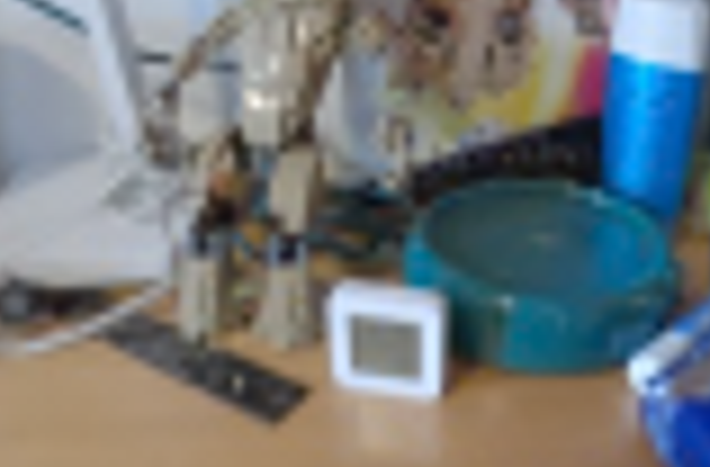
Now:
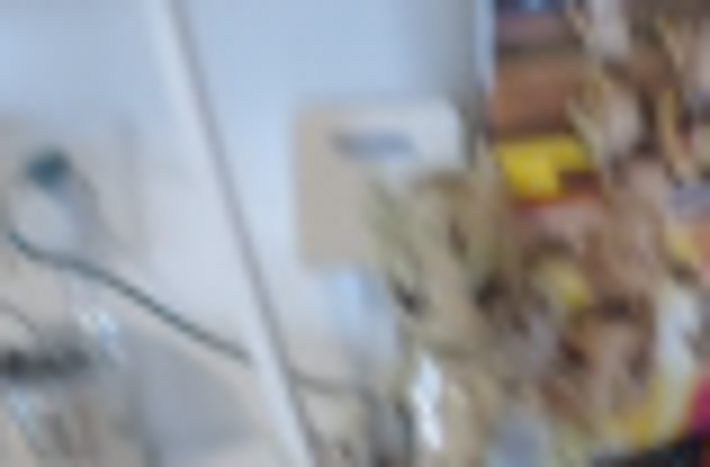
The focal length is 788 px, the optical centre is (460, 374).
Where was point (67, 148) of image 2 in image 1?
out of view
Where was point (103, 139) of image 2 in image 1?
out of view
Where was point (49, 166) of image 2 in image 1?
out of view
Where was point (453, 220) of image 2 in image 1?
out of view
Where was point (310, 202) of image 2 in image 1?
out of view
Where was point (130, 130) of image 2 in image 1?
out of view
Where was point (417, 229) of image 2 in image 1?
out of view
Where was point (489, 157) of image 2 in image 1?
out of view
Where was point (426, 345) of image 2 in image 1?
out of view
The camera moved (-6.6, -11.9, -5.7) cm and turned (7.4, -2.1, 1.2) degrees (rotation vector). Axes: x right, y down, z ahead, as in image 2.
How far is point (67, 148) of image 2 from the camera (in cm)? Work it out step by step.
Same point in image 1: out of view, so can't triangulate
Depth by eye ≈ 40.9 cm
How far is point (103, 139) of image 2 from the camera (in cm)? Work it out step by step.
Same point in image 1: out of view, so can't triangulate
Depth by eye ≈ 41.1 cm
